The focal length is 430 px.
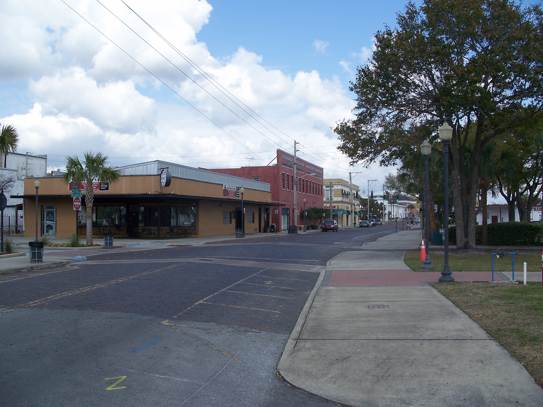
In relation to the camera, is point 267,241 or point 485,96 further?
point 267,241

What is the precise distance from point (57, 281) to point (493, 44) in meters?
18.5

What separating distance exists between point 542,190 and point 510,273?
68.7 ft

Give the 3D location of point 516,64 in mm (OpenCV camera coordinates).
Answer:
(9634, -5466, 16984)

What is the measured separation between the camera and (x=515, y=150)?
28.3m

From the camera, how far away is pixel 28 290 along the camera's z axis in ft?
36.6

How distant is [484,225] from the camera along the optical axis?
26.4m

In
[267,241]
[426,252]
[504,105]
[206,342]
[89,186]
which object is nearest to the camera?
[206,342]

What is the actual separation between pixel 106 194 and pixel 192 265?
18663 mm

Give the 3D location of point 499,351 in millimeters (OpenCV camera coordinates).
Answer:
(3015, 1955, 5719)

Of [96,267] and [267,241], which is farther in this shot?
[267,241]

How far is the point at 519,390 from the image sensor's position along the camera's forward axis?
14.9 ft

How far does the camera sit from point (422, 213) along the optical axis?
41.6 meters

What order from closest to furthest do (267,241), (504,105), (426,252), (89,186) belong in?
(426,252) → (504,105) → (89,186) → (267,241)

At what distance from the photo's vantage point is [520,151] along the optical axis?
28.8m

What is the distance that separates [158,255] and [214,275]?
8.74 meters

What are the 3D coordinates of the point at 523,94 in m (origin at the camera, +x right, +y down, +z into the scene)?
(10.63, -4.59, 18.20)

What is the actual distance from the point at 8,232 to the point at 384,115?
110ft

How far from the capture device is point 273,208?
53.3 metres

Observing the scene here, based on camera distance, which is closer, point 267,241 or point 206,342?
point 206,342

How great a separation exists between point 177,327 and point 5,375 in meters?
2.82

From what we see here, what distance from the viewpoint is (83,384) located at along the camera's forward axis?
15.9 feet

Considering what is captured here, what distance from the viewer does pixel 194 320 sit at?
317 inches
